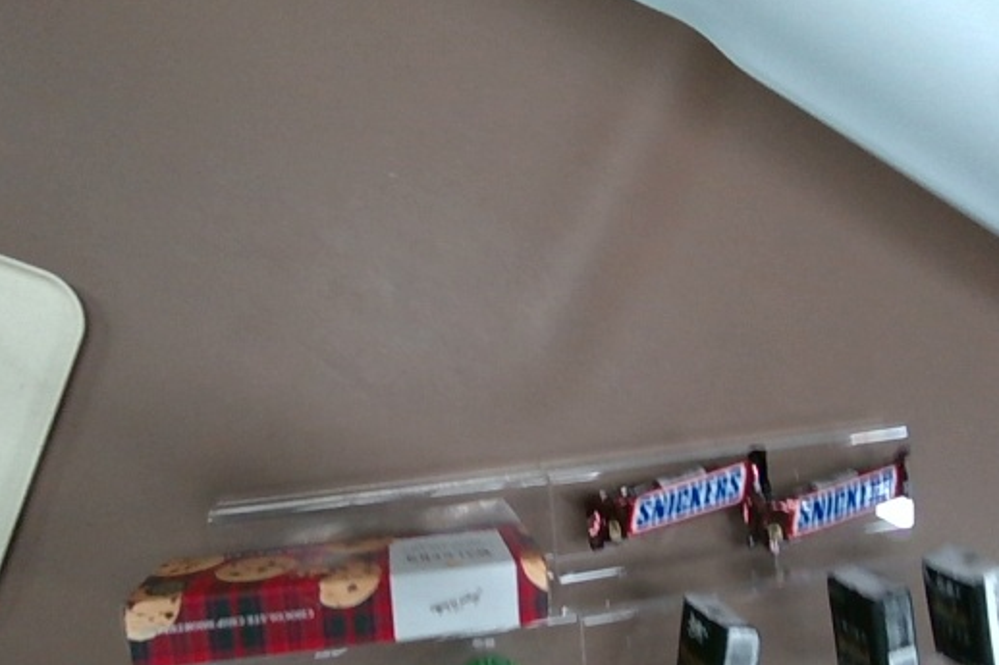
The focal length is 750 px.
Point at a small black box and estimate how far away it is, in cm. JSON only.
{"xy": [870, 608], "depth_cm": 45.4}
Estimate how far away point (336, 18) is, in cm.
50.4
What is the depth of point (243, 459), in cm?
51.3
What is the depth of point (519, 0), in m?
0.525
